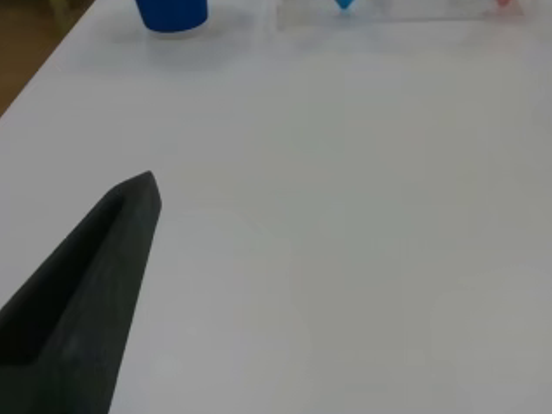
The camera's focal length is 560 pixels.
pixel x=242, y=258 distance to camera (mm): 311
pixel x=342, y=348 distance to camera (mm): 260
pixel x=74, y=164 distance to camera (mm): 391
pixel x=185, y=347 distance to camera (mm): 271
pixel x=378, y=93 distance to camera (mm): 426
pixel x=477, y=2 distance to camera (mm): 509
